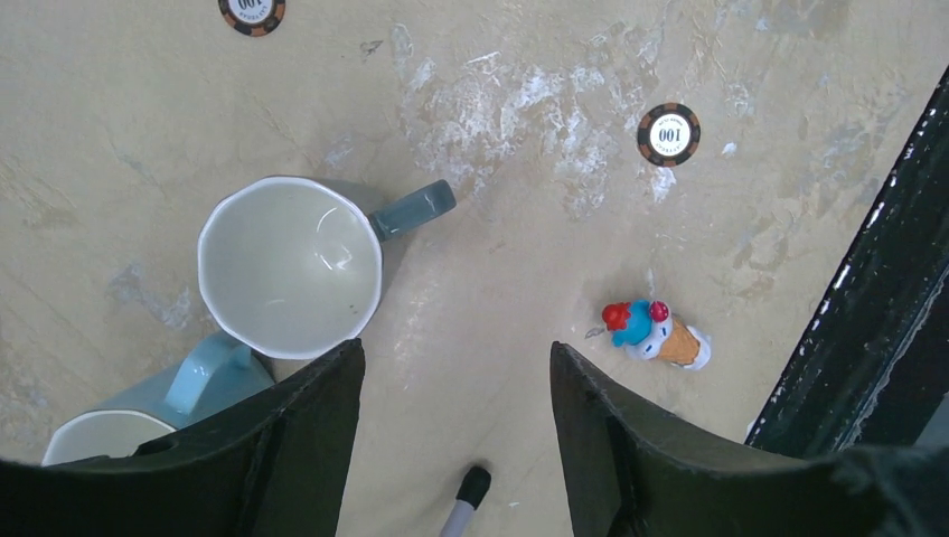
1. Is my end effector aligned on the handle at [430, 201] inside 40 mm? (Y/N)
Y
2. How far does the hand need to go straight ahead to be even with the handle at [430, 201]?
8.8 cm forward.
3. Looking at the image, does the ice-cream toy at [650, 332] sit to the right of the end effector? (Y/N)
Y
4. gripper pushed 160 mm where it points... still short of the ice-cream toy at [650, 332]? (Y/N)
N
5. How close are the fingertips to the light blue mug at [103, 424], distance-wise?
Something like 19.7 cm.
